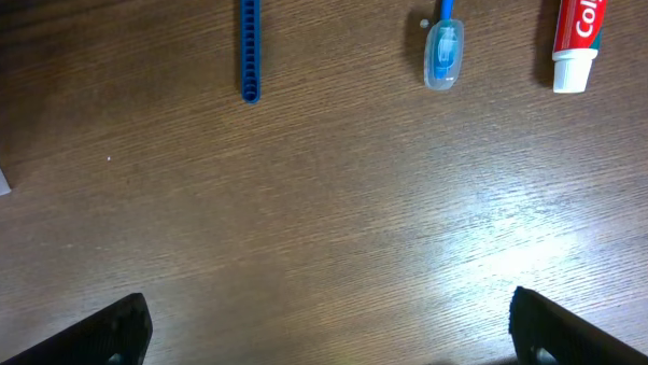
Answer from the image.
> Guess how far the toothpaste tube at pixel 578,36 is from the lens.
20.4cm
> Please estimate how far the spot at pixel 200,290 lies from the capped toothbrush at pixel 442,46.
22.7cm
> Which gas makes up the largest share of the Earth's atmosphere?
Nitrogen.
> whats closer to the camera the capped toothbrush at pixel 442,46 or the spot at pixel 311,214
the capped toothbrush at pixel 442,46
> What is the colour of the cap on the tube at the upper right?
The cap of the tube is white.
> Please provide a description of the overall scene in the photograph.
Several items lie along the far side of a brown wood-grained surface, including a slender dark blue object, a blue-handled item with a clear cover over its end, and a red tube with lettering. A small part of a pale object is visible at the left edge. Two black gripper fingers appear in the lower corners, and light reflects off the surface on the right.
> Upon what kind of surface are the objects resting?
The objects are resting on a brown surface with a visible wood grain.
